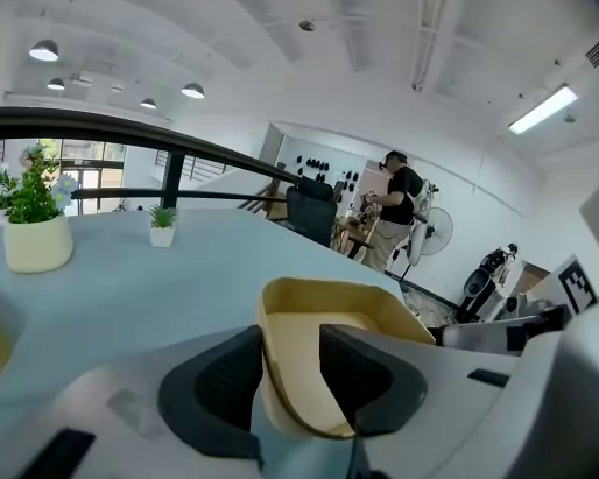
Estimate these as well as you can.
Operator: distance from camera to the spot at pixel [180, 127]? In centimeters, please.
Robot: 455.0 centimeters
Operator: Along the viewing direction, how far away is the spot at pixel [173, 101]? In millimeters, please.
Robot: 3968 millimeters
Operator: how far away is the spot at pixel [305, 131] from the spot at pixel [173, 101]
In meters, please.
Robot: 4.453 meters
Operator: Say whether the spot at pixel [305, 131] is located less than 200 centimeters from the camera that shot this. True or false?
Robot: False
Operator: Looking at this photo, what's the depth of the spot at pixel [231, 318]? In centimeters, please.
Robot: 23.1 centimeters
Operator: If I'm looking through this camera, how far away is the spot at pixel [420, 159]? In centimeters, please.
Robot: 257.4 centimeters
